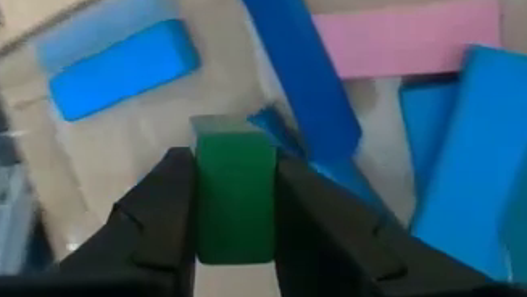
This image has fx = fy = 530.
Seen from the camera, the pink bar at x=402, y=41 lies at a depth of 18.3 centimeters.
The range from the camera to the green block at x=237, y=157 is 9.3 centimeters.
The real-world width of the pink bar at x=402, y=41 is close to 2.4 centimeters.
